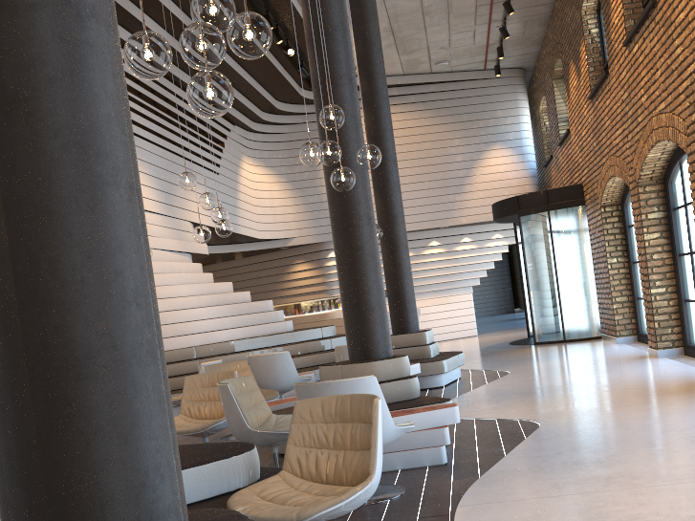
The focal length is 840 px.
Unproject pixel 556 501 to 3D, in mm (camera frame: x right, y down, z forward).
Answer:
(1109, 1274, 4352)

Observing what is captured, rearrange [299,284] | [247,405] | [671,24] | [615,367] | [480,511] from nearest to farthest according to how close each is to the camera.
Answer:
[480,511]
[247,405]
[671,24]
[615,367]
[299,284]

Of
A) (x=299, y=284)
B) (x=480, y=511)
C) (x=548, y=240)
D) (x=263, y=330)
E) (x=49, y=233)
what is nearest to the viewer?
(x=49, y=233)

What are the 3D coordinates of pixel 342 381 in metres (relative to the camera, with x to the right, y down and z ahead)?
(-0.03, 0.70, 4.83)

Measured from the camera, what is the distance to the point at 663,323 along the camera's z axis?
34.5 feet

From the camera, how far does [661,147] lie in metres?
9.72

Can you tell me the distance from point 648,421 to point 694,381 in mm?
2033

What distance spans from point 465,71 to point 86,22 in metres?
18.6

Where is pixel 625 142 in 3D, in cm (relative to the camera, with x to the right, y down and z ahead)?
(362, -152, 1107)

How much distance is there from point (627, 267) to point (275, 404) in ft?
25.4

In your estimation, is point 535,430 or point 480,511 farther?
point 535,430

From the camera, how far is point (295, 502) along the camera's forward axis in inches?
143

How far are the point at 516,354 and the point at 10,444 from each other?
12.9m

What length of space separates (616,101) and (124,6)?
658cm

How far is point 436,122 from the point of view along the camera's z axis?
19662 millimetres

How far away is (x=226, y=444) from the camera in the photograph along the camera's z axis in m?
4.32

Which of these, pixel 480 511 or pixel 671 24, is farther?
pixel 671 24

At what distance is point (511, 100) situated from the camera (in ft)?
65.1

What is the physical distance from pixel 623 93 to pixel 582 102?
3.32 meters

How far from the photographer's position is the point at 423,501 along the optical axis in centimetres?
478

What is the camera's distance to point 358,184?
700 centimetres

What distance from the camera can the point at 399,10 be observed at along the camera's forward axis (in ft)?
49.3

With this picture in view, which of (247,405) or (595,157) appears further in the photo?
(595,157)
